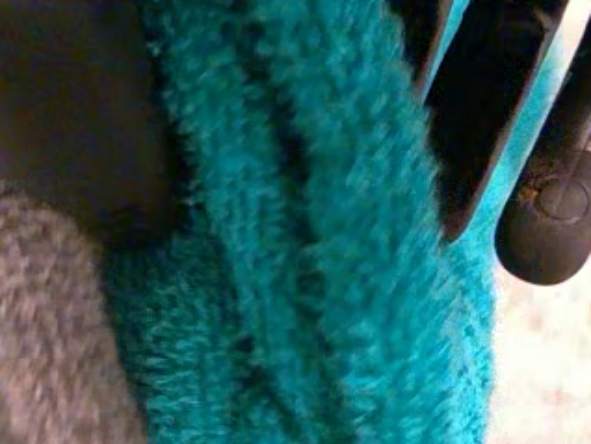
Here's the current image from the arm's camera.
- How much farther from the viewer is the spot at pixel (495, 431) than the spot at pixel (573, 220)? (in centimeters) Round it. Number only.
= 47
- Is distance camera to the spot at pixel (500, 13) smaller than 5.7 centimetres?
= No
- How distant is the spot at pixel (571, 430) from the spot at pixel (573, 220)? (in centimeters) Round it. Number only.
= 52
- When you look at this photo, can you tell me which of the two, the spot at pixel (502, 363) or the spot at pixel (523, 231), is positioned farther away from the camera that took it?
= spot at pixel (502, 363)
